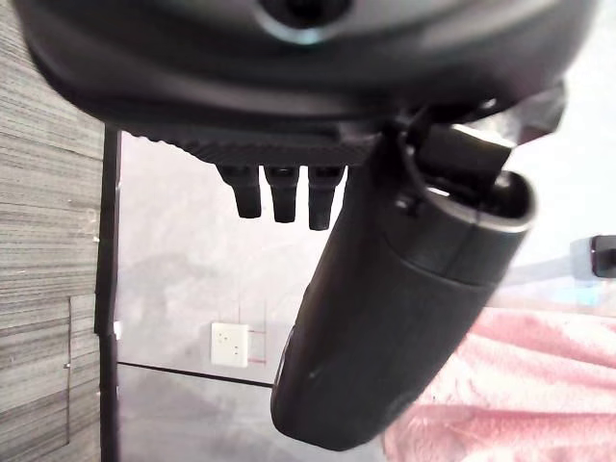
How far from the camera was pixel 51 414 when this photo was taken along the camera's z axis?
25.75 inches

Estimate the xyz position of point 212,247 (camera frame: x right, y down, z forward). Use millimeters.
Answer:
(-220, 14, 663)

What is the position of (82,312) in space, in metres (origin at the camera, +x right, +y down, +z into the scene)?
(-0.564, 0.175, 0.728)

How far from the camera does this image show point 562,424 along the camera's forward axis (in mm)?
362

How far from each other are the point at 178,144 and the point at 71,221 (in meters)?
0.845

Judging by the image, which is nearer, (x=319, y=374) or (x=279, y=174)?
(x=319, y=374)

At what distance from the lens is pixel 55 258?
2.207 ft

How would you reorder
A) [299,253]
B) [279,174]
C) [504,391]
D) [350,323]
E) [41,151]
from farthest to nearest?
1. [41,151]
2. [299,253]
3. [504,391]
4. [279,174]
5. [350,323]

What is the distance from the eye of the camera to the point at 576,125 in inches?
16.93

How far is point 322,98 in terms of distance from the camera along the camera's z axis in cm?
5.0

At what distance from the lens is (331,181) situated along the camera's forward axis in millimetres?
126

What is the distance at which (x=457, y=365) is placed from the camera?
398 mm

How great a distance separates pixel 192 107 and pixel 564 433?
1.747 ft

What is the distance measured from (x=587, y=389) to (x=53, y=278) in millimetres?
975

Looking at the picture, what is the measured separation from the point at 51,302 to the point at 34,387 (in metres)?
0.180

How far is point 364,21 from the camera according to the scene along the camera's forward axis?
0.041 m

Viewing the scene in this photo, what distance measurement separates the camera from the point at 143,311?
0.733 m

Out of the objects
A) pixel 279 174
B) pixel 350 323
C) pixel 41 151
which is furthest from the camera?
pixel 41 151

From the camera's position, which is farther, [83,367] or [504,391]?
[83,367]

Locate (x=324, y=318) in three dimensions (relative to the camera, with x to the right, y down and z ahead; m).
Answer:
(0.004, 0.019, 0.072)

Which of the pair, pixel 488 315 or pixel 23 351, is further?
pixel 23 351

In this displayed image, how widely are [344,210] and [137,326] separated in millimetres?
832

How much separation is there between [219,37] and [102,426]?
102.7 centimetres
